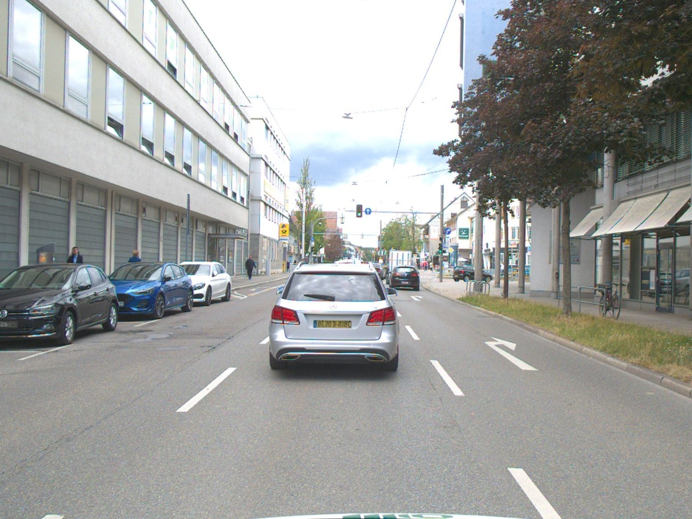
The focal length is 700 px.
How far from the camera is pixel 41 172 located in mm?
21294

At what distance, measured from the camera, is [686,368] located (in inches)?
396

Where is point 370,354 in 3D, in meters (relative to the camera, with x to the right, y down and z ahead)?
(0.30, 1.15, 8.87)

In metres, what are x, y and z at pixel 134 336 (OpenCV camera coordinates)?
(-4.31, 1.50, 14.38)

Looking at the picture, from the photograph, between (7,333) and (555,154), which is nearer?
(7,333)

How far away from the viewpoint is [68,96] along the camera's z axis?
21.2m

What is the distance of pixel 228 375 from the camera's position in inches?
373

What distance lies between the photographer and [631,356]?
11446 millimetres

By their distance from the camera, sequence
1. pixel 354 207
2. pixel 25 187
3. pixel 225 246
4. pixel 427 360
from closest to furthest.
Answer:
pixel 427 360 < pixel 25 187 < pixel 225 246 < pixel 354 207

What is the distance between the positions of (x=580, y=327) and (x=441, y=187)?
143 feet

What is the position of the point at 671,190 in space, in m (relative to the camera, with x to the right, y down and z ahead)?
(10.91, -2.21, 23.14)

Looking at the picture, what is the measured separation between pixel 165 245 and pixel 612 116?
24.2 meters

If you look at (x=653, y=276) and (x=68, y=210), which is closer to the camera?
(x=68, y=210)

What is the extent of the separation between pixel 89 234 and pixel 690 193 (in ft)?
66.1

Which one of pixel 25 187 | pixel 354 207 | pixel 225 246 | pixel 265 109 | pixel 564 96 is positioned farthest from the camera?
pixel 265 109

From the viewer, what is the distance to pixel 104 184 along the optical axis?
2486 cm

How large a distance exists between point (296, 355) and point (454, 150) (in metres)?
21.8

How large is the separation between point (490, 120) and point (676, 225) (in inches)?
309

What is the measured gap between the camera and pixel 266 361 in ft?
35.5

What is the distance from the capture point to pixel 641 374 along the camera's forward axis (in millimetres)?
10439

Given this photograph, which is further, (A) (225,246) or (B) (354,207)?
(B) (354,207)

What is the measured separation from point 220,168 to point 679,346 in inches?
1400

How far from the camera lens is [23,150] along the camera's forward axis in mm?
18165
